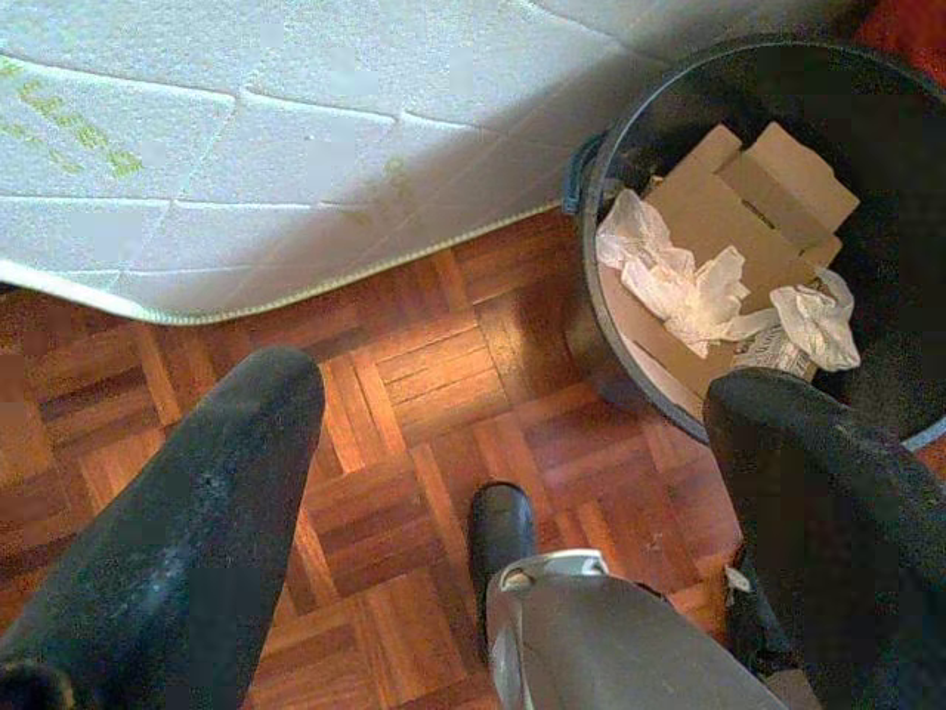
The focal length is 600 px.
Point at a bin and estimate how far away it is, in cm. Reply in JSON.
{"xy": [730, 88], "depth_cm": 44.2}
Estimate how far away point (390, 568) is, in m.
0.620
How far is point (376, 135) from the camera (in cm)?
37.9
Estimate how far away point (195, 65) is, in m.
0.264
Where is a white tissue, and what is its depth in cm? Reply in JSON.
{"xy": [816, 318], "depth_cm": 49.9}
